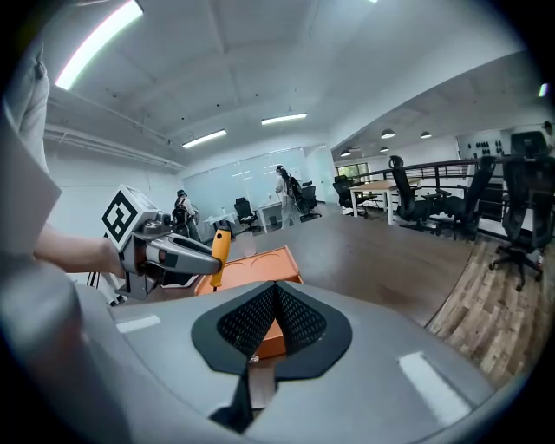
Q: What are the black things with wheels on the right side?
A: They are office chairs.
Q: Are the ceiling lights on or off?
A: The ceiling lights are on.
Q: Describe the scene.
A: A wide fisheye view shows a bright office-like room with a table in front and an orange tray or box on it. A hand-held device with a black-and-white square marker is at the left, and a gripper's dark jaws are at the bottom centre. People, desks and black office chairs are in the background.
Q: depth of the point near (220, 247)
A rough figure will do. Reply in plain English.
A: Its depth is about 19cm.
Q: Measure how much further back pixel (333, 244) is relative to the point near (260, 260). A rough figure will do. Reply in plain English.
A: The gap is 12cm.
